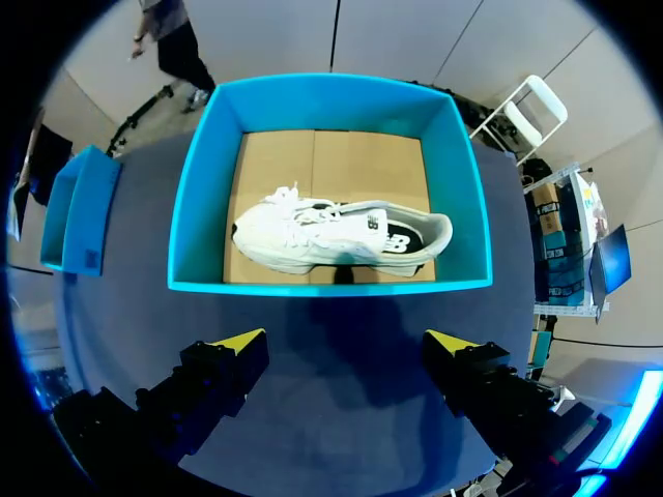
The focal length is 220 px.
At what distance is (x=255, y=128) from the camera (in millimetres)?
338

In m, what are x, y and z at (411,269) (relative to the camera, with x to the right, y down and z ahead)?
(0.101, 0.023, 0.325)

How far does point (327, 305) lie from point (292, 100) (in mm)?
336

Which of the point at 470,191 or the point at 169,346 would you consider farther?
the point at 169,346

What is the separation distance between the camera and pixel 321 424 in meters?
0.301

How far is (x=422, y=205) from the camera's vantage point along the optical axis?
0.367 m

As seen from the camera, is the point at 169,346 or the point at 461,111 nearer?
the point at 169,346

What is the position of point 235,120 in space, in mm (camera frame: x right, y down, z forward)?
(-196, -238, 298)

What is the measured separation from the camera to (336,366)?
32.0 centimetres

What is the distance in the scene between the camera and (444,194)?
0.317 meters

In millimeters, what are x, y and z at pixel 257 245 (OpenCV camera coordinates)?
(-113, -11, 263)

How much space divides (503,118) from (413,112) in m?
2.280

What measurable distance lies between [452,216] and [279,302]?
0.979ft

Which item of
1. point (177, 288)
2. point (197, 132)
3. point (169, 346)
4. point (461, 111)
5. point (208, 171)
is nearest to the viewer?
point (177, 288)

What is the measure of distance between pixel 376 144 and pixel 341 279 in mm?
256

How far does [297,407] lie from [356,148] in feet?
1.551

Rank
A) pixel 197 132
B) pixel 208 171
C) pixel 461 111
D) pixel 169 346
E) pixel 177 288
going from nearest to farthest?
pixel 177 288, pixel 197 132, pixel 208 171, pixel 169 346, pixel 461 111

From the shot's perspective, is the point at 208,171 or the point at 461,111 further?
the point at 461,111

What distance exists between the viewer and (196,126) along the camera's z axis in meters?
1.127

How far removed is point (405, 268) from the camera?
1.056 ft

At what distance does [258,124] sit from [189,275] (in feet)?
0.954

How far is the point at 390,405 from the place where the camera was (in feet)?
1.045

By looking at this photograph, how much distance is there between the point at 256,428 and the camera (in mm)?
284
